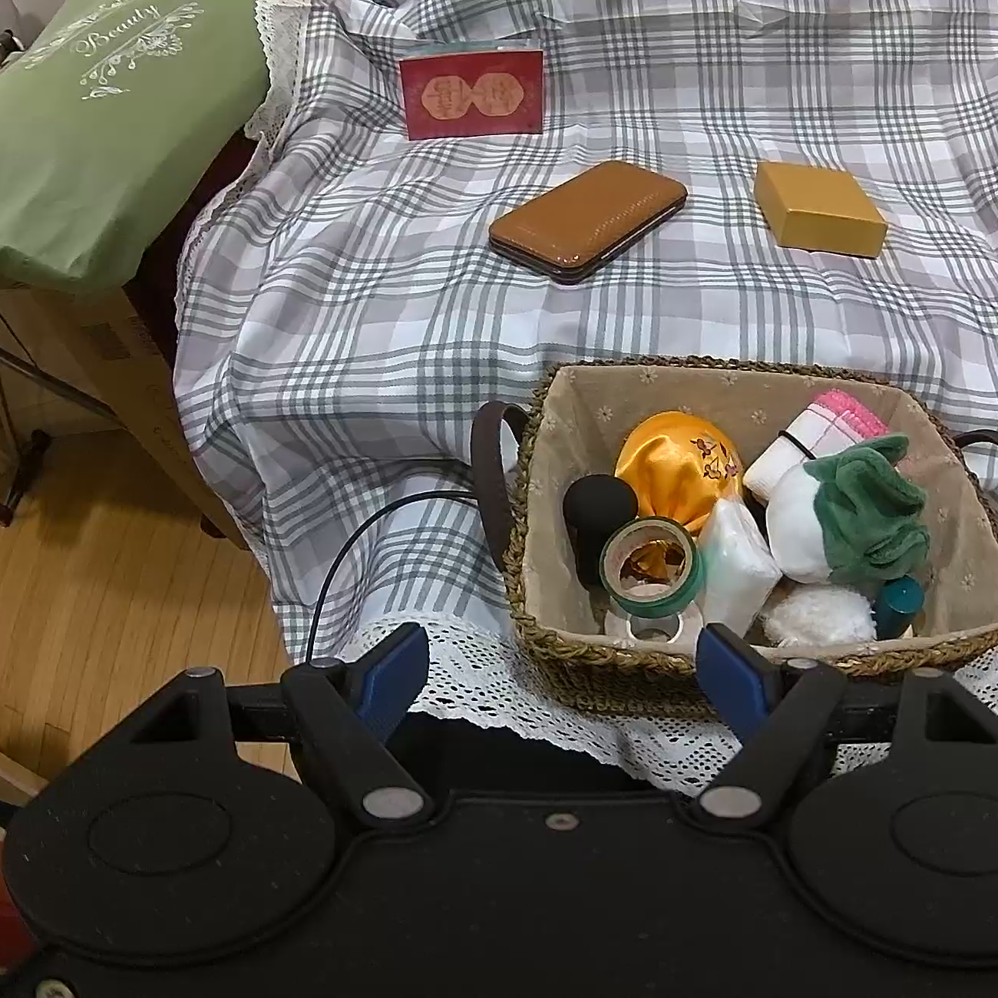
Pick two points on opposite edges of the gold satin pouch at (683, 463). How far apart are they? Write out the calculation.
Actual size ≈ 6.3 cm
Edge pixels: (639, 508), (719, 428)
Size in pixels = √((719 − 639)² + (508 − 428)²) = 113 px
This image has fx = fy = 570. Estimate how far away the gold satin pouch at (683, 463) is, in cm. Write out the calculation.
Depth = focal length × actual size ÷ size in pixels = 570 × 6.3 ÷ 113 = 31.8 cm
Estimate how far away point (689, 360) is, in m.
0.312
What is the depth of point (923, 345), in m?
0.302
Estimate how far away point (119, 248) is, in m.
0.276
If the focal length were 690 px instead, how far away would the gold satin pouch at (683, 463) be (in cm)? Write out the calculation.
Depth = focal length × actual size ÷ size in pixels = 690 × 6.3 ÷ 113 = 38.5 cm
